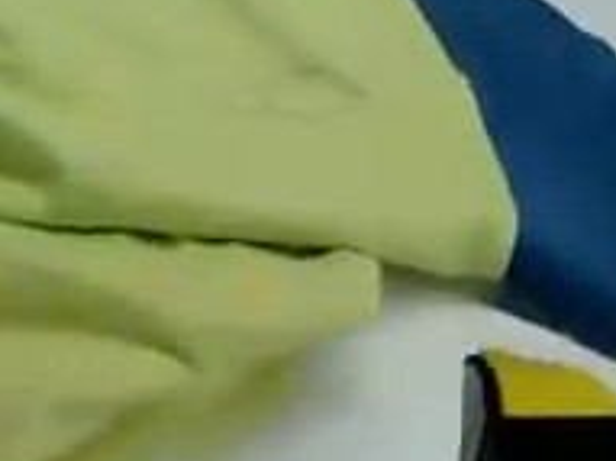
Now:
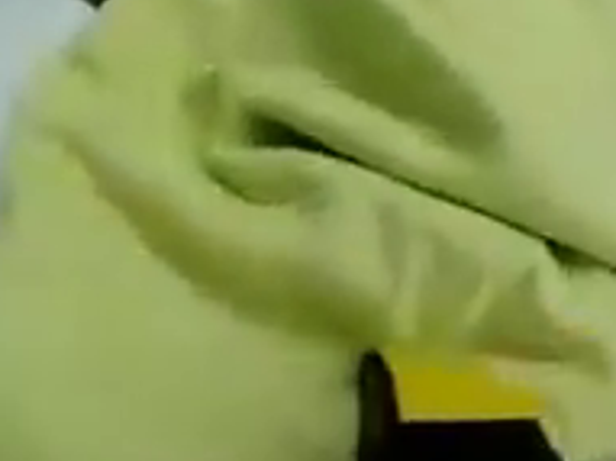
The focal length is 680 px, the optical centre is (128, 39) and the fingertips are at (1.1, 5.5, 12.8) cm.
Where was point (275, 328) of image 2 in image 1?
out of view
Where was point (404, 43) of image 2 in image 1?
out of view
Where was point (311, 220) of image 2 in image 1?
out of view
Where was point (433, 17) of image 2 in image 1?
[19, 90]
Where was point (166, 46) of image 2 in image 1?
out of view
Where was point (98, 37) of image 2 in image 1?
out of view
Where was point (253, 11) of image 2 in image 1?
out of view
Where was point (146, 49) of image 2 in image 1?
out of view
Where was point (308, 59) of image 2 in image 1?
out of view
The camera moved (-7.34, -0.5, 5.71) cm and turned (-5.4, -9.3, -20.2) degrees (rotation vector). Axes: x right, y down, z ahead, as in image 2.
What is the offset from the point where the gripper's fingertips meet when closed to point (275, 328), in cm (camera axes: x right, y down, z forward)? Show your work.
Match in image 1: out of view, so can't triangulate
Depth by eye: about 12.6 cm
Right of the camera: about 3.0 cm
Down from the camera: about 5.8 cm
Offset = (right, down, depth) - fingertips = (3.0, 5.8, 12.6) - (1.1, 5.5, 12.8) = (1.9, 0.3, -0.2) cm
Between the fingers? yes
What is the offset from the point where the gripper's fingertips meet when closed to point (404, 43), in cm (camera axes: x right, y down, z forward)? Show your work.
Match in image 1: out of view, so can't triangulate
Depth by eye: about 14.7 cm
Right of the camera: about 6.3 cm
Down from the camera: about 0.1 cm
Offset = (right, down, depth) - fingertips = (6.3, 0.1, 14.7) - (1.1, 5.5, 12.8) = (5.2, -5.4, 1.9) cm
Between the fingers? no
